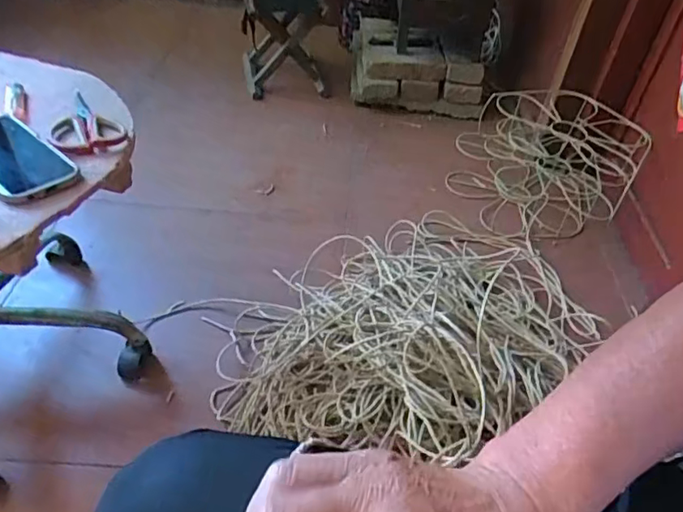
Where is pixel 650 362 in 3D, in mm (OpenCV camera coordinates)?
(186, 64, 320)

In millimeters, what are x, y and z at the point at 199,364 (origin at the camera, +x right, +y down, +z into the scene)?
(-252, 194, 997)

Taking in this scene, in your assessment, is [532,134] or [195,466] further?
[532,134]

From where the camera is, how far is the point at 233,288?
1093 mm

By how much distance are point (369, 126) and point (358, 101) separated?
8.5cm

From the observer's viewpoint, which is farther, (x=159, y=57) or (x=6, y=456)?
(x=159, y=57)

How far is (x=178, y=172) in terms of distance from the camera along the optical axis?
1254 millimetres

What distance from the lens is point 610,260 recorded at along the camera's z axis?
112.6 centimetres

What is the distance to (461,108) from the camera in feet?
5.302

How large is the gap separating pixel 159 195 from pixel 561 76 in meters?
1.040

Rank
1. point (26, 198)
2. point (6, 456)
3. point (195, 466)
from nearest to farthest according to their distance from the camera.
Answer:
point (195, 466)
point (26, 198)
point (6, 456)

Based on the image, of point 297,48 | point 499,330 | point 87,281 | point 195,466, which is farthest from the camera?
point 297,48

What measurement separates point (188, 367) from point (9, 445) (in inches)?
11.06

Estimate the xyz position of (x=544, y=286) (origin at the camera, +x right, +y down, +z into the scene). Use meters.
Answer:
(0.417, 0.063, 1.106)

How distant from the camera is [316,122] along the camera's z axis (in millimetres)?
1512

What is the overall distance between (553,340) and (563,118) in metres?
0.626

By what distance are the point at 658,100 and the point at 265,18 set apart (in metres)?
1.002

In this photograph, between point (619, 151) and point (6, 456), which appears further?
point (619, 151)

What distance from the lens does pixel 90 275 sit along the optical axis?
1.073m

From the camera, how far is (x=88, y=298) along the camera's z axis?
105.4 cm

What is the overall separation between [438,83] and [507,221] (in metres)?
0.489

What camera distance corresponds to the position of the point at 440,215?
1.233 meters

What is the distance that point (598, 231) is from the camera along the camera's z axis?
1147mm
